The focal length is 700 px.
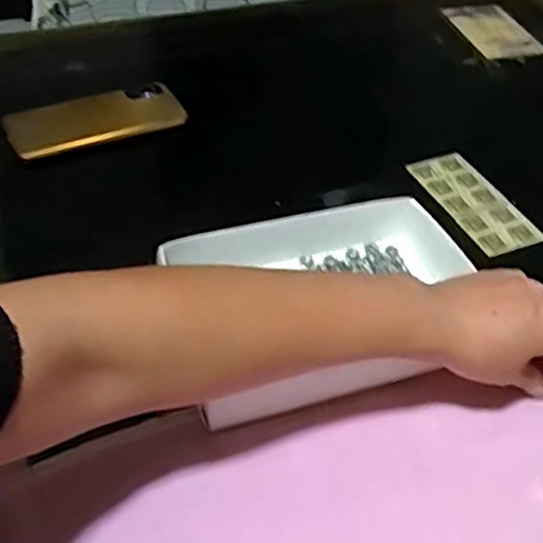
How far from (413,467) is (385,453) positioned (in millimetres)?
18

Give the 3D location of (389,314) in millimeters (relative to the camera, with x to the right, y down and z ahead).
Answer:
(62, 23, 372)

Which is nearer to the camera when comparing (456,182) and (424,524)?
(424,524)

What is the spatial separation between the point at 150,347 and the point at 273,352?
66mm

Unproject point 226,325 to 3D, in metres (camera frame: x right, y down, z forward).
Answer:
(-0.021, 0.025, 0.328)

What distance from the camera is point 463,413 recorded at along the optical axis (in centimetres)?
45.4

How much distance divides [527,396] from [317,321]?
0.629 ft

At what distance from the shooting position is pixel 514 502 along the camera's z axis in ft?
1.374

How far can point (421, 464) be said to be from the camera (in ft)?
1.397

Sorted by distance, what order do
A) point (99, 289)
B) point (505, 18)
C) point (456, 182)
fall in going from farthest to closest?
point (505, 18), point (456, 182), point (99, 289)

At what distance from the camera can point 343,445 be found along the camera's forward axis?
1.403 ft

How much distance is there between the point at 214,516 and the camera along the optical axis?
1.301 ft

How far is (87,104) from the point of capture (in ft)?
2.061

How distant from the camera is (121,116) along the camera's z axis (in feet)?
2.039

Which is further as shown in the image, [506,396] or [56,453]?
[506,396]

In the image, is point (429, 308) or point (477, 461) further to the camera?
point (477, 461)

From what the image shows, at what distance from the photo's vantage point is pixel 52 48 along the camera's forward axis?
2.275ft

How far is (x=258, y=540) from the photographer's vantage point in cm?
39.1

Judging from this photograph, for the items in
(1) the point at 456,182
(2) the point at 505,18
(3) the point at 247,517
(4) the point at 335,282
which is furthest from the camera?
(2) the point at 505,18

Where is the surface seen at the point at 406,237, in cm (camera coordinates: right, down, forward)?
(10.7, -2.7, 55.5)

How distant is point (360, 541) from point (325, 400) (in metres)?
0.086

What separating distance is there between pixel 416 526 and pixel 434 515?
0.041 feet

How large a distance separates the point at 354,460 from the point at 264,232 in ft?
0.574
